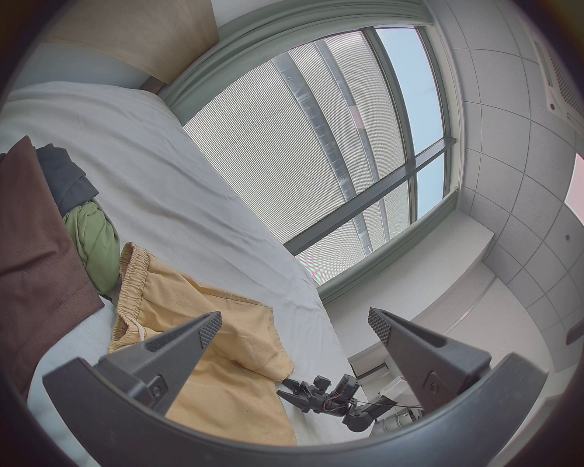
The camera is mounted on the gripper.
Question: Can you measure the surface at column 338, row 283 to the surface at column 277, row 241?
a. 1.05 m
b. 1.79 m
Answer: a.

Question: Tell me the distance between the surface at column 382, row 352 and the surface at column 248, row 231.
a. 0.56 m
b. 4.83 m
c. 1.14 m
d. 2.35 m
Answer: d.

Question: Which lies at the greater depth: the surface at column 194, row 197 or the surface at column 361, row 351?
a. the surface at column 361, row 351
b. the surface at column 194, row 197
Answer: a.

Question: Find the distance between the surface at column 361, row 351 and the surface at column 194, row 197.
a. 2.19 m
b. 9.17 m
c. 4.48 m
Answer: a.

Question: From where this photo was taken, how far away is the surface at column 248, row 231?
a. 0.41 m
b. 0.80 m
Answer: b.

Question: Is the surface at column 277, row 241 or is the surface at column 200, row 347 the farther one from the camera?
a. the surface at column 200, row 347
b. the surface at column 277, row 241
Answer: b.

